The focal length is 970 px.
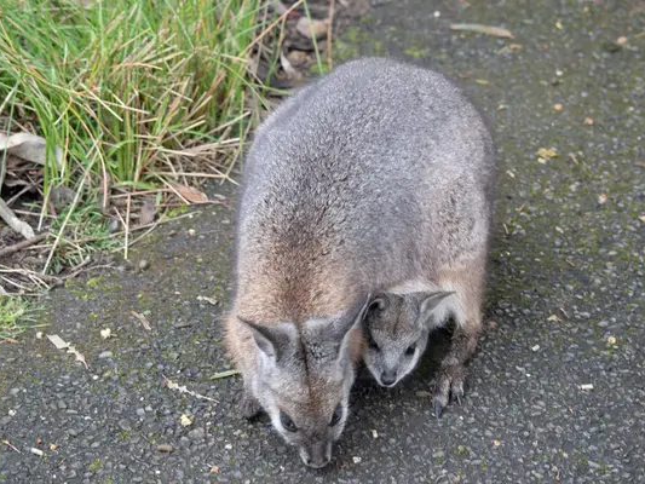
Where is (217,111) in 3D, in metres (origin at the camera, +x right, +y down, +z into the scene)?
(-0.61, -0.76, 5.63)

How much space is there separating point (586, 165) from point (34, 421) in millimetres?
3339

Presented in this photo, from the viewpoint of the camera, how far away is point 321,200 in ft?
12.7

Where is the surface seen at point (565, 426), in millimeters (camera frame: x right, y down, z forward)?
(1019, 773, 4045)

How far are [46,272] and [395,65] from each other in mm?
1959

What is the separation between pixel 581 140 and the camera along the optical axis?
5.74 m

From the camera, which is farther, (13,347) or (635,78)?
(635,78)

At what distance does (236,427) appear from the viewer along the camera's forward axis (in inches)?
158

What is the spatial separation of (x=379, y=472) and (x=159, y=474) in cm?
86

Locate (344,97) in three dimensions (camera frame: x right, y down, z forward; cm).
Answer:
(10, -64, 429)

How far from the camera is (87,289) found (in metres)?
4.65

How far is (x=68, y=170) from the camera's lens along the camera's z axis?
500 centimetres

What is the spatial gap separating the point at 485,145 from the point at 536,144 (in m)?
1.22

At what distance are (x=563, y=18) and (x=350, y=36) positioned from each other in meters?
1.52

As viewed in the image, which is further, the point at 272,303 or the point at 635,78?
the point at 635,78

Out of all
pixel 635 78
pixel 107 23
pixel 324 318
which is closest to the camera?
pixel 324 318

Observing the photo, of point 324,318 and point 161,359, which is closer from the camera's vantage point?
point 324,318

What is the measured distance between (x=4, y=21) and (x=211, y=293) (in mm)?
1782

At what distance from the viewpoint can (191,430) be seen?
3.98 meters

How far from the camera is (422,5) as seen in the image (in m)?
6.86

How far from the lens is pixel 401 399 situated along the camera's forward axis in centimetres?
420

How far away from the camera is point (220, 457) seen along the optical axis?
387cm

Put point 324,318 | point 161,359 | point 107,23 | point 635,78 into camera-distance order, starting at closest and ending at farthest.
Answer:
point 324,318, point 161,359, point 107,23, point 635,78
